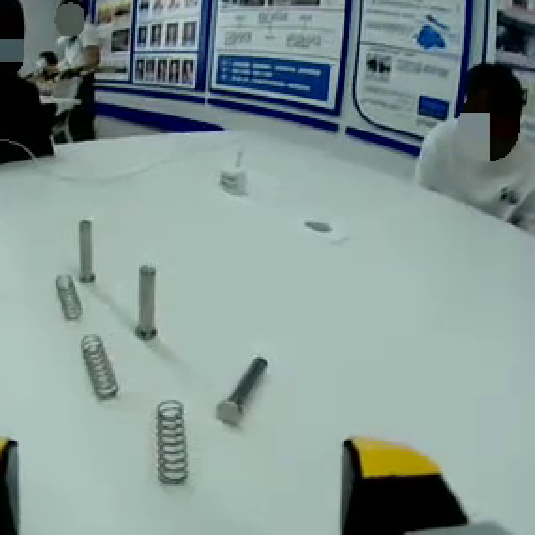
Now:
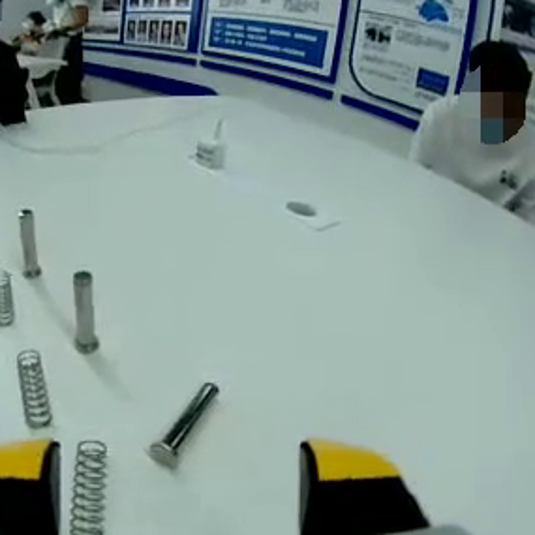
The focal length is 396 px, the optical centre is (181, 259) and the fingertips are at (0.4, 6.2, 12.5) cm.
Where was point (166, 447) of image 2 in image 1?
[231, 404]
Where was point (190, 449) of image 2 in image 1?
[249, 409]
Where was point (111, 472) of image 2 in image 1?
[187, 426]
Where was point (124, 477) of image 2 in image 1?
[195, 432]
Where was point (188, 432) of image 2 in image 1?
[246, 395]
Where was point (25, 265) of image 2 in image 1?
[81, 272]
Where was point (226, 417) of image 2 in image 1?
[273, 388]
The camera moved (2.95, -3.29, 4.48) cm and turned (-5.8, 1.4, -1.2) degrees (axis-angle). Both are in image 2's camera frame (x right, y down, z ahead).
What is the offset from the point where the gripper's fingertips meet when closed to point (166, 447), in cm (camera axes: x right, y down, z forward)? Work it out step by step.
Same point in image 1: (231, 404)
Lens distortion: too large to triangulate
Estimated depth ≈ 18.7 cm
Right of the camera ≈ -0.8 cm
Down from the camera ≈ 9.7 cm
From the fingertips = (right, down, depth) - fingertips = (-0.8, 9.7, 18.7) - (0.4, 6.2, 12.5) = (-1.2, 3.5, 6.2) cm
If I closed now, would that point be between the fingertips? no
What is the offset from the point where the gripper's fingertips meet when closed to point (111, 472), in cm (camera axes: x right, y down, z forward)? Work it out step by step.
Same point in image 1: (187, 426)
Lens distortion: too large to triangulate
Estimated depth ≈ 18.4 cm
Right of the camera ≈ -3.7 cm
Down from the camera ≈ 11.1 cm
From the fingertips = (right, down, depth) - fingertips = (-3.7, 11.1, 18.4) - (0.4, 6.2, 12.5) = (-4.1, 4.9, 5.9) cm
If I closed now, would that point be between the fingertips? no
